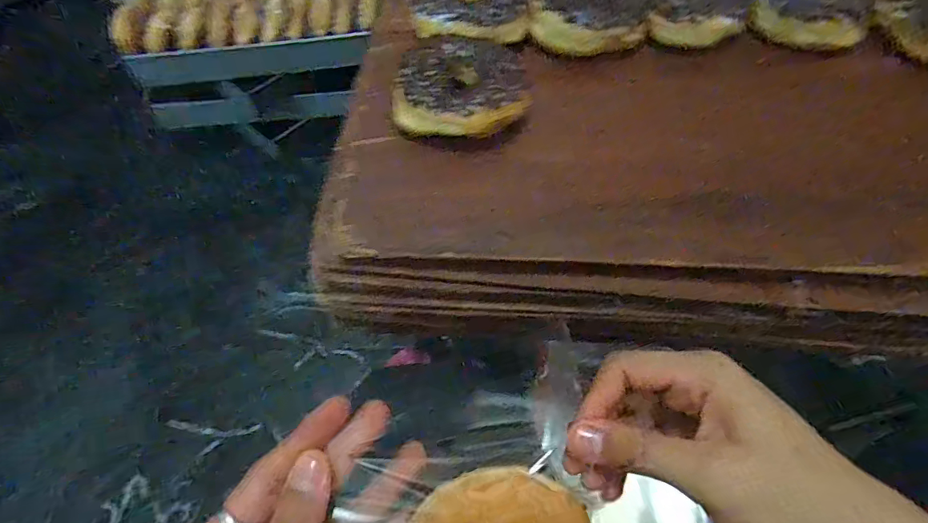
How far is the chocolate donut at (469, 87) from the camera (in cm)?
37.8
